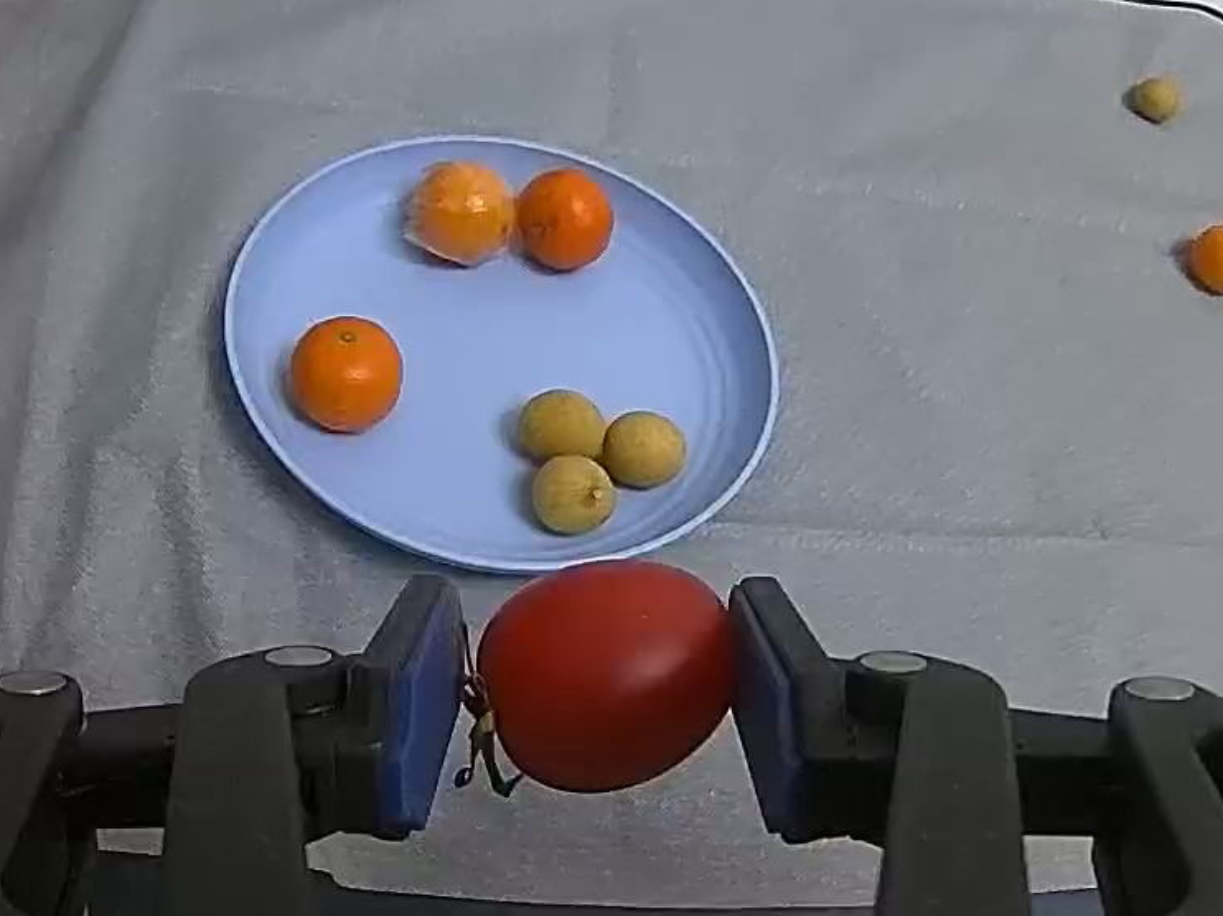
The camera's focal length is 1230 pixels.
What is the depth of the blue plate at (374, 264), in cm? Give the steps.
Actual size ≈ 19.8 cm
Edges: (225, 282), (771, 436)
Size in the image = sqrt((771 - 225)^2 + (436 - 282)^2) = 567 px
Depth = focal length * actual size / size in the image = 1230 * 19.8 / 567 = 43.0 cm
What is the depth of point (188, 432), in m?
0.388
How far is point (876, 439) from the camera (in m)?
0.463
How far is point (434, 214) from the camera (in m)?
0.455
